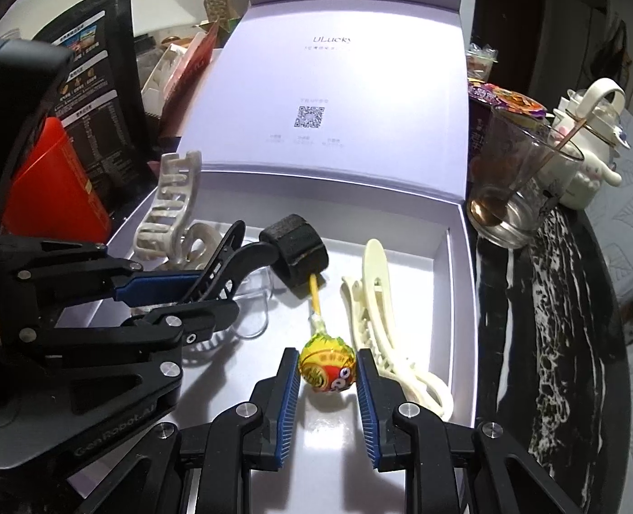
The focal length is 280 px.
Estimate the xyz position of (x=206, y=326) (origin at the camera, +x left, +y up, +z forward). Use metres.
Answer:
(0.051, -0.031, 0.119)

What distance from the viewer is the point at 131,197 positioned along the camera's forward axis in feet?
0.910

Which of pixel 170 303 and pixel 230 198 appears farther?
pixel 230 198

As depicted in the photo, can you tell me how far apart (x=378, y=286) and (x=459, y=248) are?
0.176 ft

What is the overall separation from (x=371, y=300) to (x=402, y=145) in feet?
0.338

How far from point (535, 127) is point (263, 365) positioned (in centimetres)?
30.3

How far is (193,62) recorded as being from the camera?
21.7 cm

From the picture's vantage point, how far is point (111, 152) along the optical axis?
225 mm

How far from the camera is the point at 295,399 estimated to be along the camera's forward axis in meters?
0.094

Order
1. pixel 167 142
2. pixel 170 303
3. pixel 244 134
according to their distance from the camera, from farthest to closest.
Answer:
pixel 167 142, pixel 244 134, pixel 170 303

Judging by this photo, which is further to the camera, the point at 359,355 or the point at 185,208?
the point at 185,208

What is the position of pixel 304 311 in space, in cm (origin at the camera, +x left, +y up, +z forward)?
(0.8, -3.5, 17.6)

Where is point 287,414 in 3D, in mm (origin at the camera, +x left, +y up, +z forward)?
(10, -50, 79)

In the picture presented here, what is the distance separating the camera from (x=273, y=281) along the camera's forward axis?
19.1 centimetres

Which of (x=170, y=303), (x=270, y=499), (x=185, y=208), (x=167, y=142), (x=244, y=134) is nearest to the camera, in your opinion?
(x=270, y=499)

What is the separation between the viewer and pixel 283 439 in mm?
68

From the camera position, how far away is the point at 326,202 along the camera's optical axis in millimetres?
189

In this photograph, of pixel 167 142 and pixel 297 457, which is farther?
pixel 167 142

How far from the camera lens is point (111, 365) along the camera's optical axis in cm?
7.0

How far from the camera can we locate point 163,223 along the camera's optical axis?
0.160 m

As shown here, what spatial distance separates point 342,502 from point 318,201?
0.186 m

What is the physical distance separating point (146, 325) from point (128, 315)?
0.118m

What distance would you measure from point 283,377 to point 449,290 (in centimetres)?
10.7
